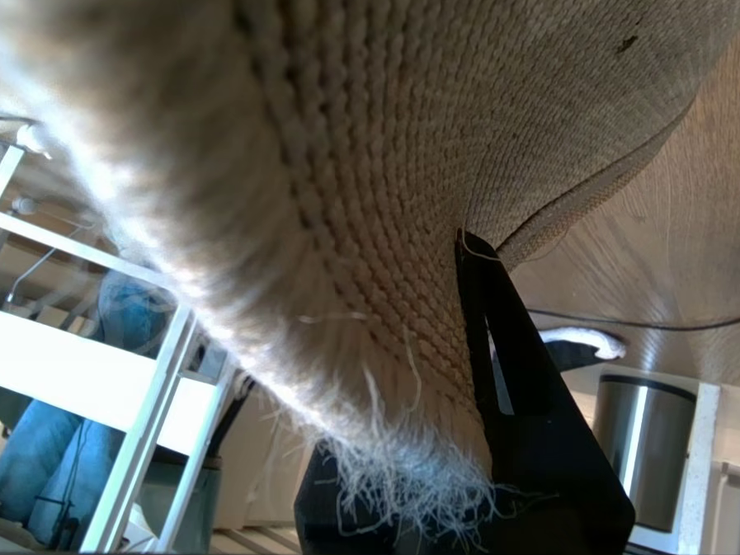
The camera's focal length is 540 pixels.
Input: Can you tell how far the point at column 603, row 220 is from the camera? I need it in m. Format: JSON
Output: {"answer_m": 0.580}
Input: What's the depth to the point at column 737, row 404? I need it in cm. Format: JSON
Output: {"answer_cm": 106.8}
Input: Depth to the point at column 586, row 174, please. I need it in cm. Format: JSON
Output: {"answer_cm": 15.3}
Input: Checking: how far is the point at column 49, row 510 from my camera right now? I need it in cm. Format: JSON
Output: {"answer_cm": 109.3}
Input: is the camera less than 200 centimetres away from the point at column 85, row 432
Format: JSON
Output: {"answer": true}
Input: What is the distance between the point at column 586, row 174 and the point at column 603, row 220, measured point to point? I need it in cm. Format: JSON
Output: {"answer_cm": 47.1}
